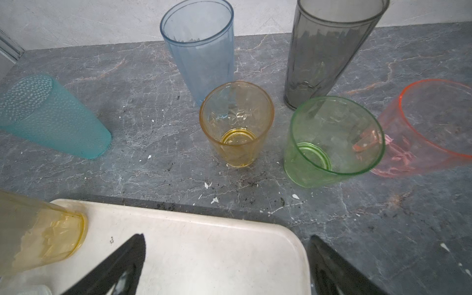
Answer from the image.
<question>Looking at the gripper, is the translucent teal dotted tumbler @ <43, 115> off to its left or its right? Tell me briefly.</question>
<answer>For the translucent teal dotted tumbler @ <43, 115>, it's left.</answer>
<question>Range to the translucent teal dotted tumbler @ <43, 115>? Tell me briefly.</question>
<answer>Its depth is about 19.6 centimeters.</answer>
